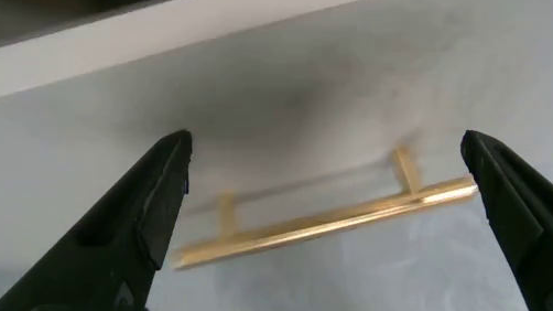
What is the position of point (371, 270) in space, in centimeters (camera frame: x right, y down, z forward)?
(15.7, 18.9, 58.5)

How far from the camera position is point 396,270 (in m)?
0.58

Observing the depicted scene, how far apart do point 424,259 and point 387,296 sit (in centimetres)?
8.5

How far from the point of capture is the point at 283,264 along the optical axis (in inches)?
25.19

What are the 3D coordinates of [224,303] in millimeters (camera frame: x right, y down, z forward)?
(-90, 258, 641)

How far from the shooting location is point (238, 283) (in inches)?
25.52

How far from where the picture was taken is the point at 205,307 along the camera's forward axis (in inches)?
25.53

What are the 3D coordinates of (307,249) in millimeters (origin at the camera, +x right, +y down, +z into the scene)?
(56, 166, 636)

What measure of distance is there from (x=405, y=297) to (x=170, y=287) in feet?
1.36

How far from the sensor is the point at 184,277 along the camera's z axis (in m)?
0.68

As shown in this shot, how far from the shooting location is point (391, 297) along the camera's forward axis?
0.56m

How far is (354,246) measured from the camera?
60.8cm

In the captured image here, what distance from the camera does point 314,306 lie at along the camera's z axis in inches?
23.28

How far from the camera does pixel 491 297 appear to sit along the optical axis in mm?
533

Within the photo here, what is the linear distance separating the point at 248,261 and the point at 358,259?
0.648 feet
